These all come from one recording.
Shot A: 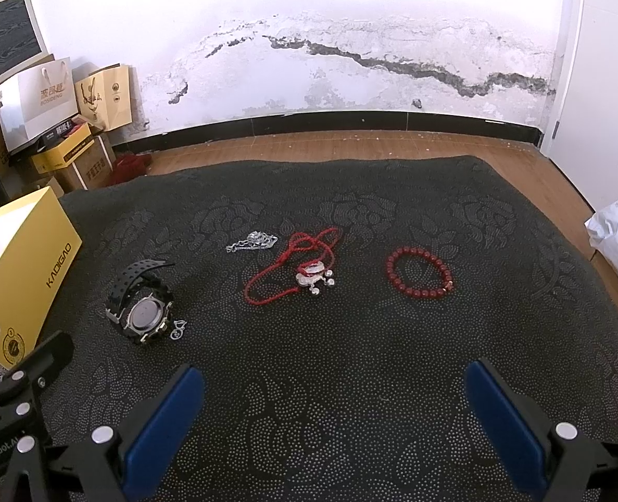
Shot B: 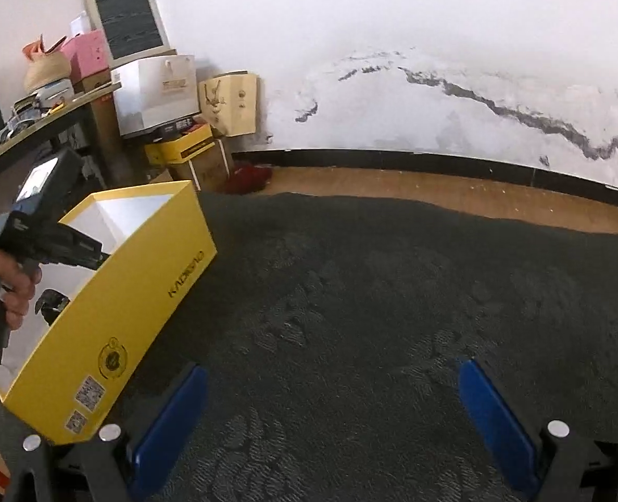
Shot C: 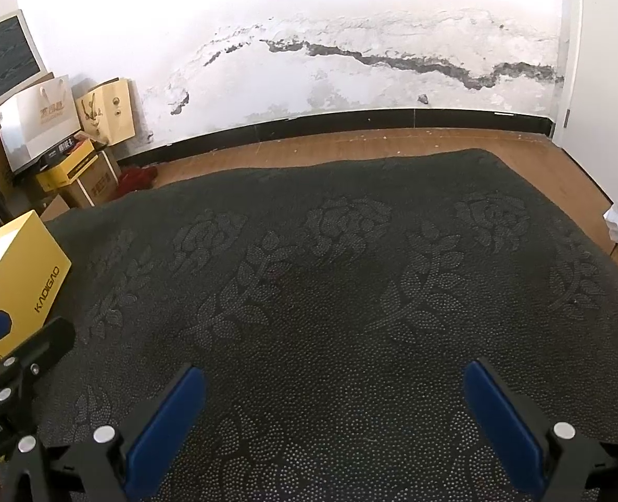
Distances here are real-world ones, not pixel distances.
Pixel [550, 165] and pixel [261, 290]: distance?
around 1.502 m
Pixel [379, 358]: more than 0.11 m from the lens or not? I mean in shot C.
yes
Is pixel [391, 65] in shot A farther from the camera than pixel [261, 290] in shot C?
yes
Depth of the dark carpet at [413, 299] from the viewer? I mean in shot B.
around 0.301 m
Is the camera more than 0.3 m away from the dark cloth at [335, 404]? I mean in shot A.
no
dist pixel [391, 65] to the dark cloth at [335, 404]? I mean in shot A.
around 1.534 m
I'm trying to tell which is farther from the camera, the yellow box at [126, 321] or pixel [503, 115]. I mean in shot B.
pixel [503, 115]
